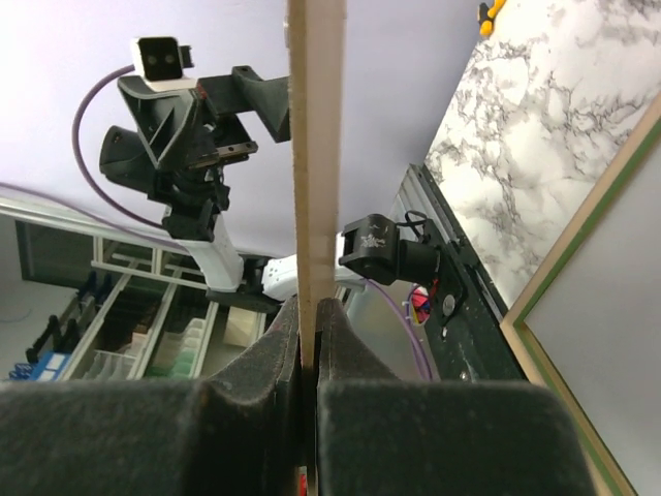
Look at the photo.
please estimate depth for the spot at <36, 366>
Answer in millimeters. Leave out the unit.
2124
please estimate depth for the spot at <170, 311>
Answer in millimeters. Leave out the unit.
2688
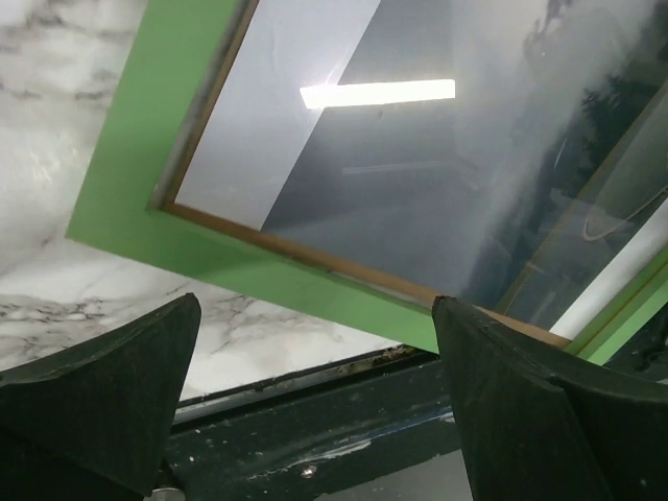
please estimate depth for the spot at <195, 101>
Answer in millimeters. Leave out the unit.
149
please estimate depth for the spot at <484, 310>
Answer in millimeters. Leave out the unit.
256
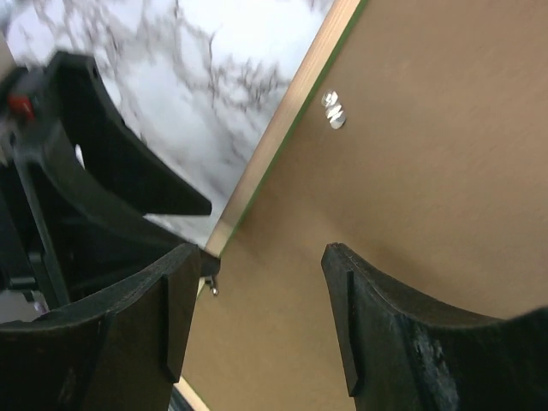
please estimate depth for the spot at <70, 37>
Answer in millimeters. Leave out the unit.
355
please estimate depth for the spot at <520, 265>
Answer in millimeters. Leave out the unit.
170
